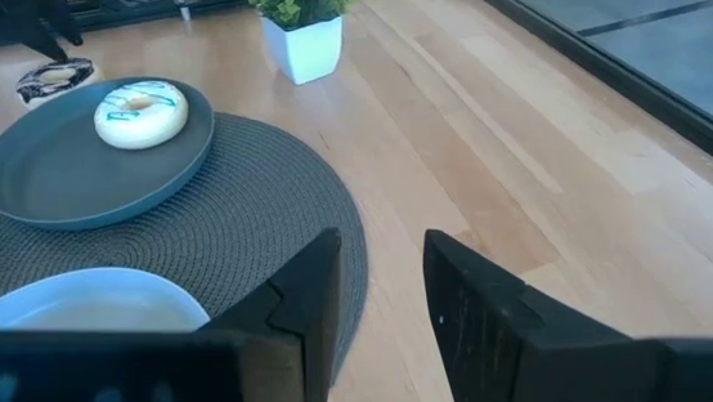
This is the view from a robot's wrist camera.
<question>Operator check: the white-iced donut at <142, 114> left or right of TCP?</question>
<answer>Left, I think.</answer>
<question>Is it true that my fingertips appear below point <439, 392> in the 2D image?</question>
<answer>No.</answer>
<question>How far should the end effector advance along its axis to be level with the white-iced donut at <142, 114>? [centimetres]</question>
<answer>28.1 centimetres along the approach axis.</answer>
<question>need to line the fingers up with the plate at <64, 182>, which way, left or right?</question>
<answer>For the plate at <64, 182>, it's left.</answer>
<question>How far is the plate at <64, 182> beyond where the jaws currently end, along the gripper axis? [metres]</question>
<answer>0.251 metres from the fingertips.</answer>
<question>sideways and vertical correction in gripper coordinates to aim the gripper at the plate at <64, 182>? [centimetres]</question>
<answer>The gripper should go 26.1 centimetres left and 6.9 centimetres down.</answer>
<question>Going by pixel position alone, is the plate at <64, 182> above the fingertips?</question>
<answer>Yes.</answer>
